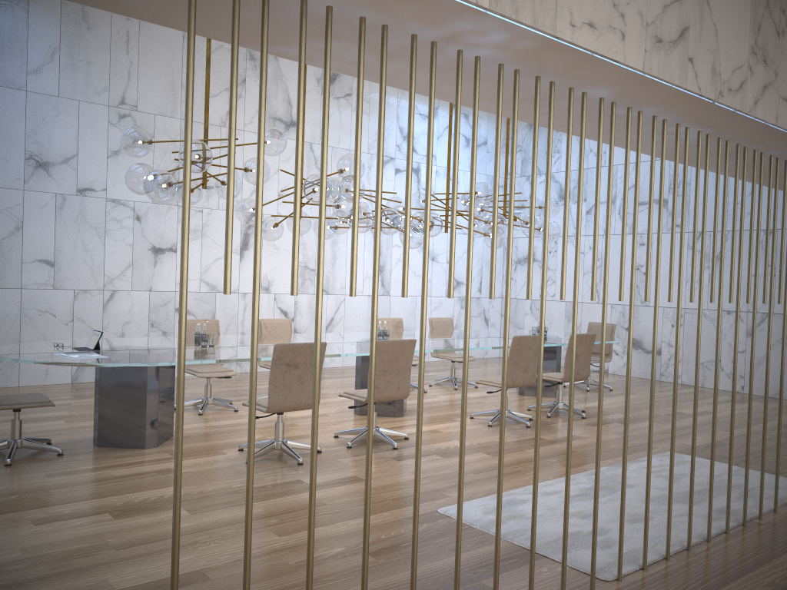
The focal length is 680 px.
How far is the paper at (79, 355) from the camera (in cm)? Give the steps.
Endpoints: (55, 355), (99, 354)
Actual size ≈ 35.5 cm
Apparent size = √((99 − 55)² + (355 − 354)²) = 44 px
Distance = focal length × actual size ÷ apparent size = 680 × 35.5 ÷ 44 = 548.6 cm
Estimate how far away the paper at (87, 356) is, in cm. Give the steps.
Endpoints: (62, 357), (107, 356)
Actual size ≈ 35.5 cm
Apparent size = √((107 − 62)² + (357 − 356)²) = 45 px
Distance = focal length × actual size ÷ apparent size = 680 × 35.5 ÷ 45 = 536.4 cm
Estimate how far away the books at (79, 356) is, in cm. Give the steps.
Endpoints: (58, 355), (100, 355)
Actual size ≈ 33.8 cm
Apparent size = 100 − 58 = 42 px
Distance = focal length × actual size ÷ apparent size = 680 × 33.8 ÷ 42 = 547.2 cm
